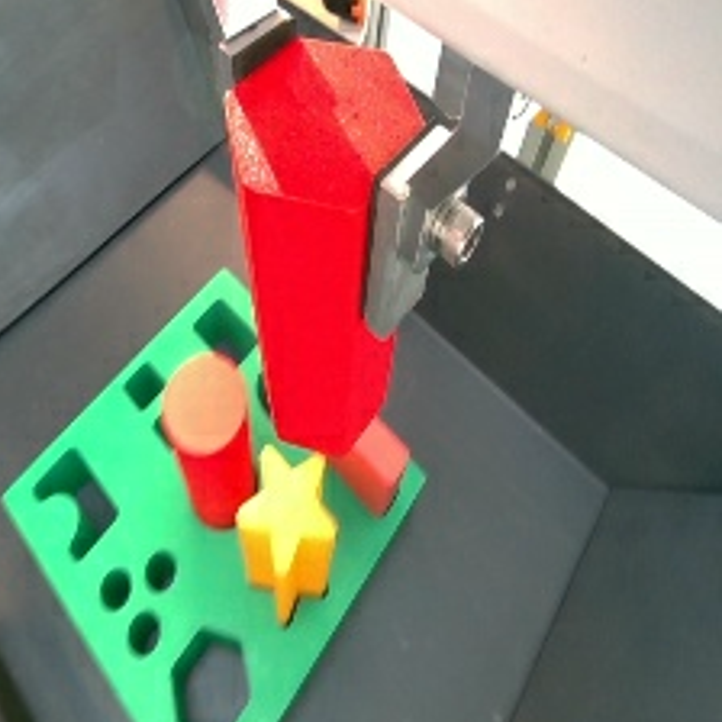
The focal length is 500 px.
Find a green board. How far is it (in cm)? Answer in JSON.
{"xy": [124, 530], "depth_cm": 36.6}
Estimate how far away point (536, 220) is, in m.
0.395
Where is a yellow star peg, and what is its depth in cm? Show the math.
Position in the image: (288, 533)
Opposite edges: (243, 541), (335, 523)
Span in pixels = sqrt((335 - 243)^2 + (541 - 523)^2) = 94 px
True span: about 5.4 cm
Depth = focal length * true span / span in pixels = 500 * 5.4 / 94 = 28.7 cm
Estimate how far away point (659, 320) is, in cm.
36.0
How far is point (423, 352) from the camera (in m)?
0.494
